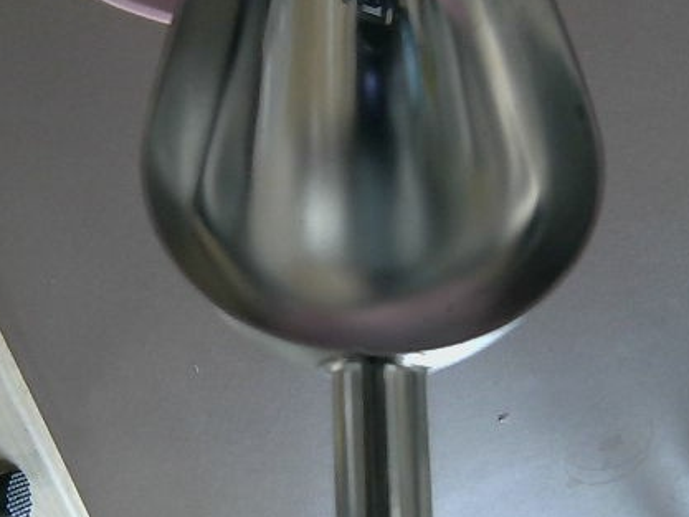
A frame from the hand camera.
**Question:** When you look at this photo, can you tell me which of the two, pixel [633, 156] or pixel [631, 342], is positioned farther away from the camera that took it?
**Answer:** Pixel [631, 342] is more distant.

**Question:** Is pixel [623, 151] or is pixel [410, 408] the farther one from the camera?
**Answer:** I'd go with pixel [623, 151].

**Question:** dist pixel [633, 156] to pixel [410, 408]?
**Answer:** 30.6 centimetres

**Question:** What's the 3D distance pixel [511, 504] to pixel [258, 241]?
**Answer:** About 47.4 centimetres apart.

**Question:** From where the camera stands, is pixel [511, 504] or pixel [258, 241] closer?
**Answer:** It's pixel [258, 241].

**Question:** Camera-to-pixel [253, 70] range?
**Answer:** Around 12.1 centimetres.

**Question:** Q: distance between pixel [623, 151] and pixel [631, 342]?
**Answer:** I'd say 13.4 centimetres.

